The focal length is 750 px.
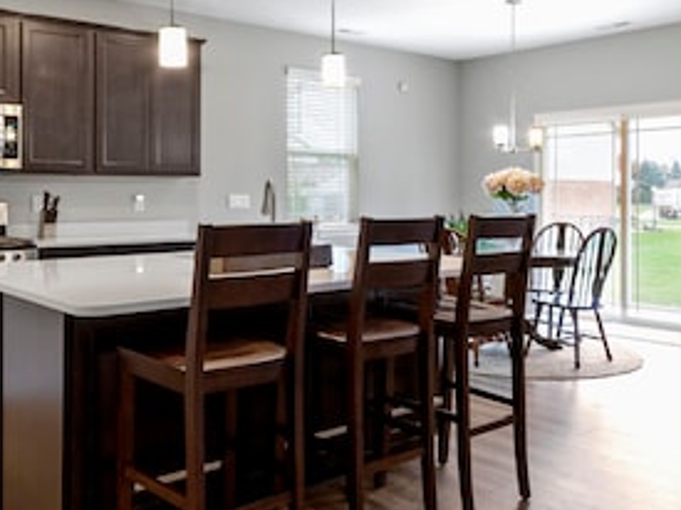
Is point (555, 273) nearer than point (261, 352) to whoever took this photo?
No

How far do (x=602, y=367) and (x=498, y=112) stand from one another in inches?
136

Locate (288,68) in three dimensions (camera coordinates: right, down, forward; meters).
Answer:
(-0.47, -1.70, 6.67)

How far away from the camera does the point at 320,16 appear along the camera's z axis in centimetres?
611

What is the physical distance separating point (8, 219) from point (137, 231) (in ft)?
3.17

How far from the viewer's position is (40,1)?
518cm

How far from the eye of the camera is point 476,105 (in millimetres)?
8119

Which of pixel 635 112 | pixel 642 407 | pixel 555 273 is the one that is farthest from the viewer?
pixel 635 112

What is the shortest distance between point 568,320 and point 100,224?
4.20 metres

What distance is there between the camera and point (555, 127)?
743 centimetres

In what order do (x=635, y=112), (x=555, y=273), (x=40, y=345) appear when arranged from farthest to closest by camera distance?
(x=635, y=112) → (x=555, y=273) → (x=40, y=345)

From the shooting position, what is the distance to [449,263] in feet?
11.5

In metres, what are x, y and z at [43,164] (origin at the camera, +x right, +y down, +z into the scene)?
(-2.01, -0.62, 4.98)

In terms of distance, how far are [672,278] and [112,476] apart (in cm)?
570

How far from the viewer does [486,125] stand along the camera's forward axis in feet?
26.4

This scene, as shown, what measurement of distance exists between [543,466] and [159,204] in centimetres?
368

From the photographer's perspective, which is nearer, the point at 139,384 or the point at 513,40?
the point at 139,384

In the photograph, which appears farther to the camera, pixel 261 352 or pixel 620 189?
pixel 620 189

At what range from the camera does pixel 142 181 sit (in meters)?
5.81

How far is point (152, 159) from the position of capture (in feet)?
18.2

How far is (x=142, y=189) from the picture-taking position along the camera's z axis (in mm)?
5823

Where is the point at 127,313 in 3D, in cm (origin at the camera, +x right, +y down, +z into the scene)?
(-65, 17, 231)

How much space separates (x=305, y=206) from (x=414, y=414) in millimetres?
3931
